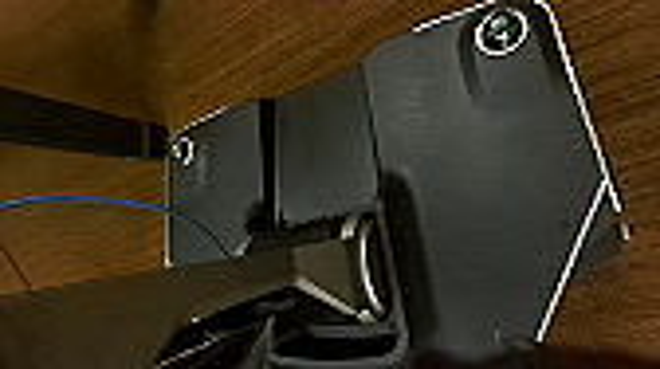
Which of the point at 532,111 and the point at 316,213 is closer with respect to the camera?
the point at 532,111

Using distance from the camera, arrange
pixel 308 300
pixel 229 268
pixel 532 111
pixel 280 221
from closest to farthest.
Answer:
pixel 229 268 → pixel 308 300 → pixel 532 111 → pixel 280 221

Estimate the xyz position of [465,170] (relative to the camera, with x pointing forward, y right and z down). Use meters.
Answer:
(0.424, 0.162, -0.016)

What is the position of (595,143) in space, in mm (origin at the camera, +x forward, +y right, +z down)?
(369, 276, -43)

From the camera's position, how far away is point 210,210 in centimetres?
61.3

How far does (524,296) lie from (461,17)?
342mm

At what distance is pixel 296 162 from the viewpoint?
58.6cm

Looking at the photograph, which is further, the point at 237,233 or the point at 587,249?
the point at 237,233

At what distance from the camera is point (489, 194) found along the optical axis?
1.344ft

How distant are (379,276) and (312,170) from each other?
233 mm

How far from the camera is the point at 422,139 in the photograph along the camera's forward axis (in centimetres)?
45.1

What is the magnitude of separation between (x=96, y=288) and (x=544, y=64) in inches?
18.28

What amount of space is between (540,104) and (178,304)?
0.414 metres

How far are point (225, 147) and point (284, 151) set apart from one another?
0.107 meters

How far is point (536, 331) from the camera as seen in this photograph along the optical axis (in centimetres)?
36.5

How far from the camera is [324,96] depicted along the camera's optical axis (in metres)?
0.597

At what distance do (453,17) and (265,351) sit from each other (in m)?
0.467

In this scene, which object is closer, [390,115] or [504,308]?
[504,308]

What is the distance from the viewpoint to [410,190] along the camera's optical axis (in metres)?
0.441

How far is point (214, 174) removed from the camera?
624 millimetres

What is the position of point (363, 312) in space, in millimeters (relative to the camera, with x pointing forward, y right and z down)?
(368, 35, 132)

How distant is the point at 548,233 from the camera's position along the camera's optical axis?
0.376 metres

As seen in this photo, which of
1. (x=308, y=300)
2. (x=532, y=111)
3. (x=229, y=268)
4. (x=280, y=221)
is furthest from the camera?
(x=280, y=221)
